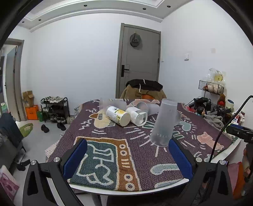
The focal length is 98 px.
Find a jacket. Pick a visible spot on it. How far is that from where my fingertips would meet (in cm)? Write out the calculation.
Where the fingertips would meet: pixel (127, 135), depth ≈ 13.1 cm
Jacket: pixel (144, 90), depth ≈ 131.1 cm
Forward = object depth - fingertip depth = 131.1 - 13.1 = 118.0 cm
Right of the fingertips ≈ 23.1 cm
Down from the fingertips ≈ -30.3 cm
Straight-line distance = √(forward² + right² + down²) = √(118.0² + 23.1² + (-30.3)²) = 124.0 cm
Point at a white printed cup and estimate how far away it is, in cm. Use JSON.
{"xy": [118, 115], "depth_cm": 41.3}
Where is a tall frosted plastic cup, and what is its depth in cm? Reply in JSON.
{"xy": [163, 122], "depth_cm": 29.4}
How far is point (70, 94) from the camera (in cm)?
176.4
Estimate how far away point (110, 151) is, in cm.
27.8
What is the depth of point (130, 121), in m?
0.458
